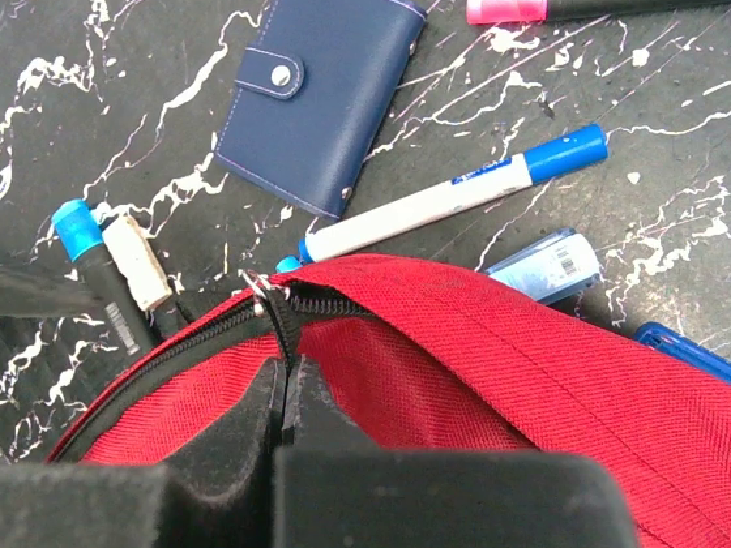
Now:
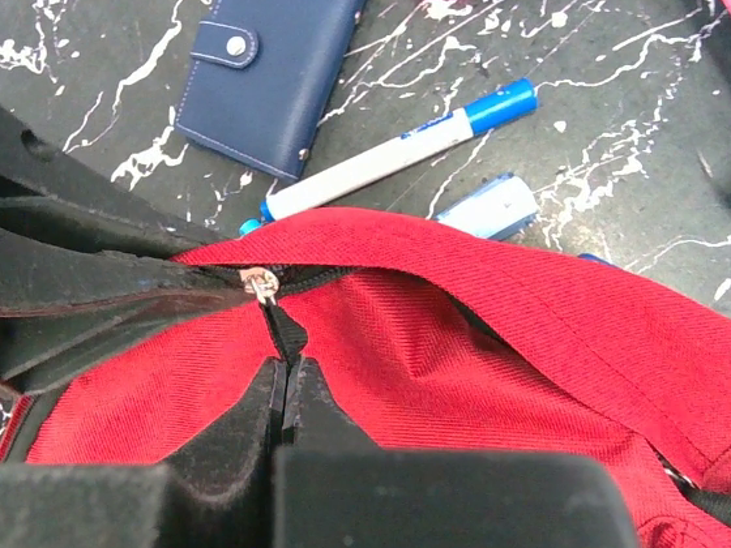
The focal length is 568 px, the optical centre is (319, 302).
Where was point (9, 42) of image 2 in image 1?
[60, 59]
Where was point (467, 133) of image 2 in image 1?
[526, 181]
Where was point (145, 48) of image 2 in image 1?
[191, 71]
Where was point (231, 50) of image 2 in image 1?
[276, 79]
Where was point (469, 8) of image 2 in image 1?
[536, 41]
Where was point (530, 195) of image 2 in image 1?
[592, 252]
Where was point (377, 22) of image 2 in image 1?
[434, 53]
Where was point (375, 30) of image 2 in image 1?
[431, 61]
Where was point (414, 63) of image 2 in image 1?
[472, 99]
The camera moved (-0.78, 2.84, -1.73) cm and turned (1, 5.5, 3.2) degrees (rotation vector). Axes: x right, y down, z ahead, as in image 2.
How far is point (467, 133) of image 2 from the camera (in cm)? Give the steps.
In image 1: (526, 181)
Lens distortion: small
Without the rotation = (526, 181) rotated by (-1, -5.5, -3.2) degrees = (459, 185)
Parallax in y = 185 - 133 = 52 px
Pixels from centre = 185 - 302 = -117 px
Depth = (focal length * move down - pixels from centre * move ahead) / parallax = (568 * 2.84 - (-117) * (-1.73)) / 52 = (1613.12 - 202.41) / 52 = 1410.71 / 52 = 27.1 cm
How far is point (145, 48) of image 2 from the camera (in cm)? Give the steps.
In image 1: (191, 71)
Lens distortion: small
Without the rotation = (191, 71) rotated by (-1, -5.5, -3.2) degrees = (121, 85)
Parallax in y = 85 - 48 = 37 px
Pixels from centre = 85 - 302 = -217 px
Depth = (focal length * move down - pixels from centre * move ahead) / parallax = (568 * 2.84 - (-217) * (-1.73)) / 37 = (1613.12 - 375.41) / 37 = 1237.71 / 37 = 33.5 cm
